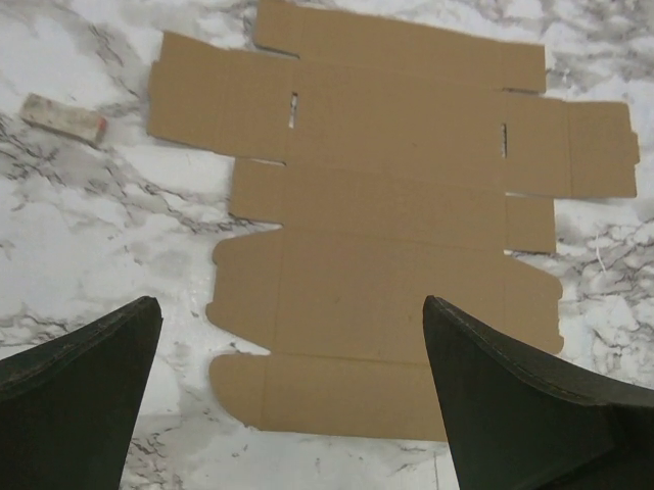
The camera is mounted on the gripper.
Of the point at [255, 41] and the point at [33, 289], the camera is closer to the point at [33, 289].
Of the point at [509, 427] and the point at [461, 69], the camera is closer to the point at [509, 427].
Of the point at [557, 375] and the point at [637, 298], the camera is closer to the point at [557, 375].
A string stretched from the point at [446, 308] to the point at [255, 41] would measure 305 millimeters.
